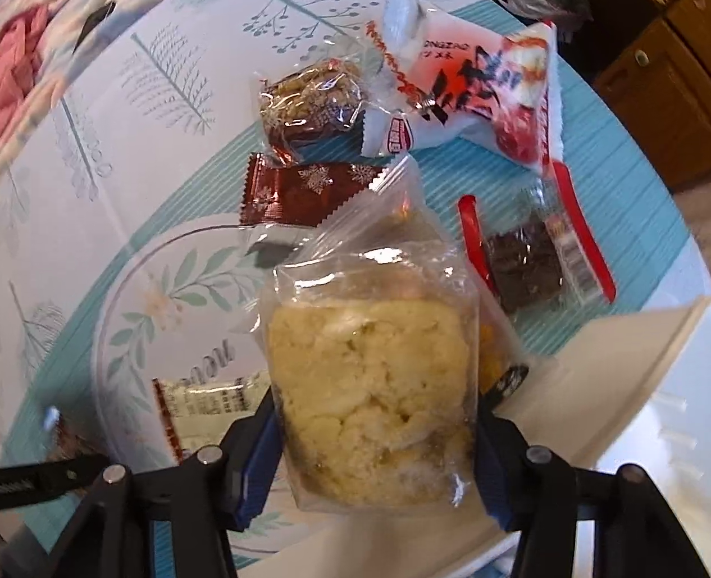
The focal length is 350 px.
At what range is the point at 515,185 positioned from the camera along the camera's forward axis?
166 mm

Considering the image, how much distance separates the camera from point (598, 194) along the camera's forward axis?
16.5cm

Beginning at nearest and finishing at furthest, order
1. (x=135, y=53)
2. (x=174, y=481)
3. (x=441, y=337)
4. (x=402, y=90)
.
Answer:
(x=174, y=481) → (x=441, y=337) → (x=402, y=90) → (x=135, y=53)

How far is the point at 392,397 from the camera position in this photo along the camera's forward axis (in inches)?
3.69

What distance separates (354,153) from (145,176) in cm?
13.1

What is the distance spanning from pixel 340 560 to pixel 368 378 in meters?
0.093

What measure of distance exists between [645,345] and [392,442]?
100mm

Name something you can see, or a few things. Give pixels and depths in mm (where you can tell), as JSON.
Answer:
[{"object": "white-and-red bag", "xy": [473, 78], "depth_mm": 123}, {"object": "white container", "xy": [680, 388]}, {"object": "white leaf-wreath plate", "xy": [146, 304], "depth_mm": 173}, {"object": "brown snowflake packet", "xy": [304, 188], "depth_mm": 157}, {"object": "dark red-edged packet", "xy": [529, 259], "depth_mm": 148}, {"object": "clear nut-brittle packet", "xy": [310, 101]}]

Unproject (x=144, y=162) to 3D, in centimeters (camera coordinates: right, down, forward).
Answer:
(-13.5, -8.1, 17.8)

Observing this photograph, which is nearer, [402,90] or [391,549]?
[391,549]

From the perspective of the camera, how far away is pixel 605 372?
0.340 feet

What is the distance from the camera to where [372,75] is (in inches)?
5.45

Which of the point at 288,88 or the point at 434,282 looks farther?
the point at 288,88

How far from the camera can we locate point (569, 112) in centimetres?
16.8

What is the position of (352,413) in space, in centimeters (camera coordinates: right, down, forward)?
(-0.1, 3.6, 9.5)

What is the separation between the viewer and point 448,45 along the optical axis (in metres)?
0.119

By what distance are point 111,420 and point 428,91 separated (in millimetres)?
261

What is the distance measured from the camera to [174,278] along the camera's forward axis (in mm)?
173
